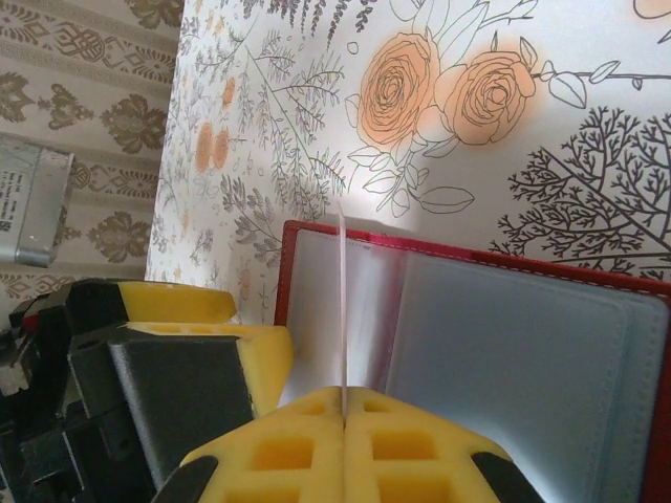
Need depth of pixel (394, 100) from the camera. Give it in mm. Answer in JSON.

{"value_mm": 145}

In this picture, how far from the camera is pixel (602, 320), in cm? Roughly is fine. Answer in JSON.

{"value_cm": 7}

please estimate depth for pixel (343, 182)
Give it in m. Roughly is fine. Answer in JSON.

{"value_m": 0.17}

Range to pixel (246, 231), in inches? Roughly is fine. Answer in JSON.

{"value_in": 10}

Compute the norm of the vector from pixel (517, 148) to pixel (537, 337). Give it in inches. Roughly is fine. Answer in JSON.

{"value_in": 2}

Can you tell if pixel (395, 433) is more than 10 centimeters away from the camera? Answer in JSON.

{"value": false}

